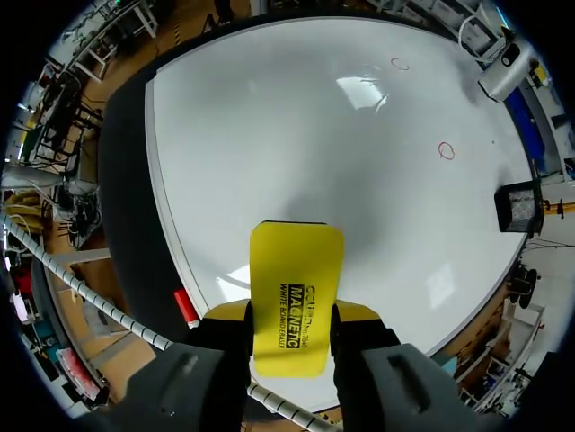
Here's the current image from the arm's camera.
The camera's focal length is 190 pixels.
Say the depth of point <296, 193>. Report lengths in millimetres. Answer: 175 mm
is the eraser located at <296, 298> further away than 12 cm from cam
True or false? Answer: false
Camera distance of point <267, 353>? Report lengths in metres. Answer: 0.088 m
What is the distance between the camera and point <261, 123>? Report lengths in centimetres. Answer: 17.7 cm
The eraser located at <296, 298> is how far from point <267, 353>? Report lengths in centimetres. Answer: 4.0 cm
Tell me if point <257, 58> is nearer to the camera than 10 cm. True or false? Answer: false
